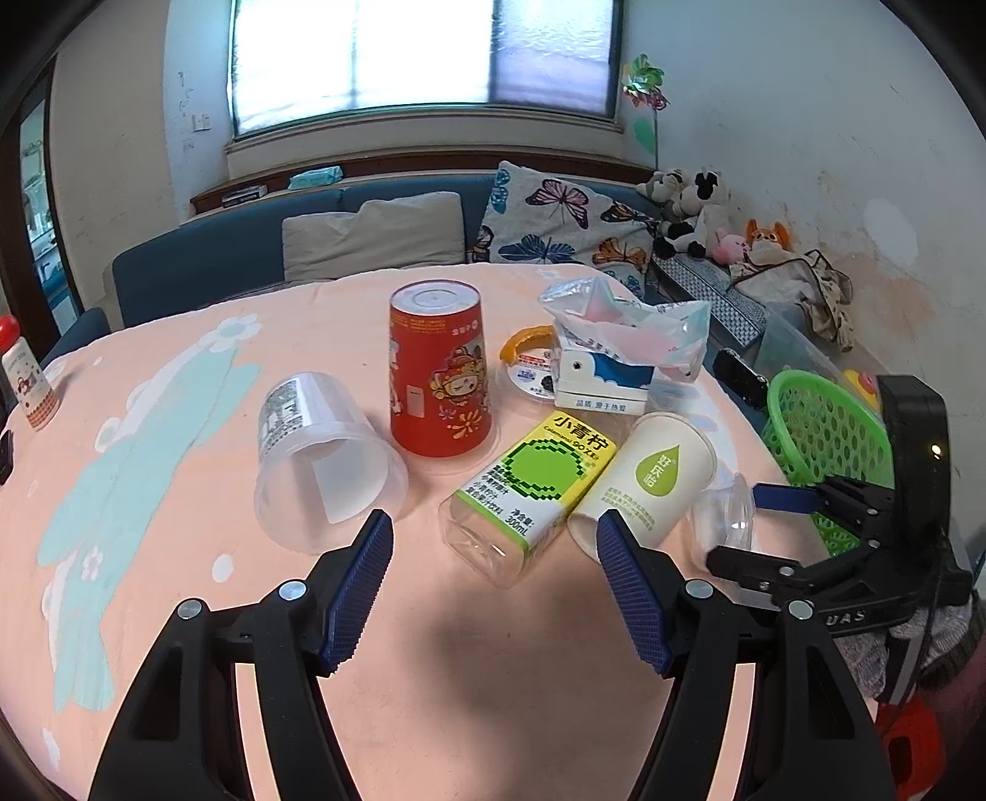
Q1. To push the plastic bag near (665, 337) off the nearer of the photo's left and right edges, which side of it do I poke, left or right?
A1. left

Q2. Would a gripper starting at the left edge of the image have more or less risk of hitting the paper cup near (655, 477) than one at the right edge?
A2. less

